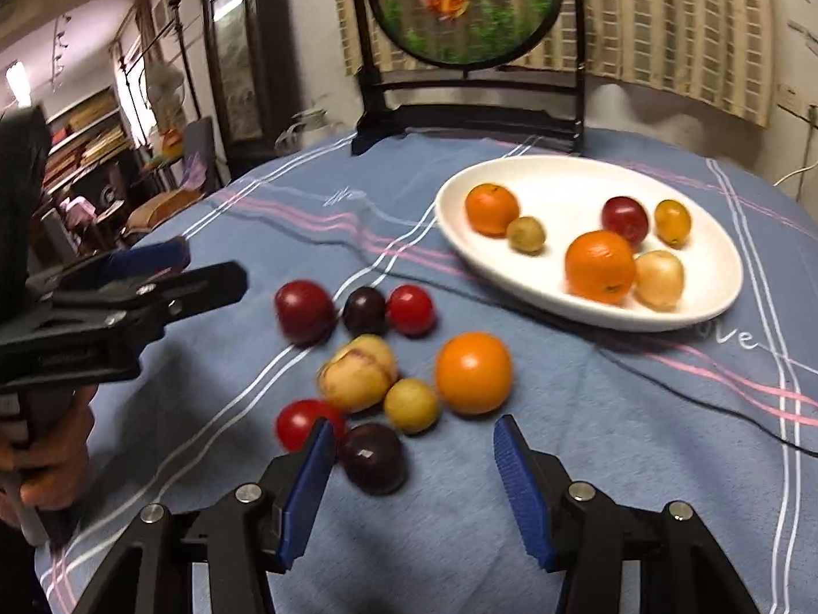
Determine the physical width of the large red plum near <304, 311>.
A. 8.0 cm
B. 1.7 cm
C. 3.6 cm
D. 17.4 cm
C.
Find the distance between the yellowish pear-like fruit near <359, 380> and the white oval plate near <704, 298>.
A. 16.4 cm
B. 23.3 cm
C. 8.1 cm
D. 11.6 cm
B.
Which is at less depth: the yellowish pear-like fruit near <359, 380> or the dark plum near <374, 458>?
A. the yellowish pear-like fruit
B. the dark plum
B.
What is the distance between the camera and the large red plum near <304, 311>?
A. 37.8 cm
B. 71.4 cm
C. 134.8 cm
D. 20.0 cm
D.
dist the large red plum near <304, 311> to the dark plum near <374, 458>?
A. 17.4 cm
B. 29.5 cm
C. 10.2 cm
C.
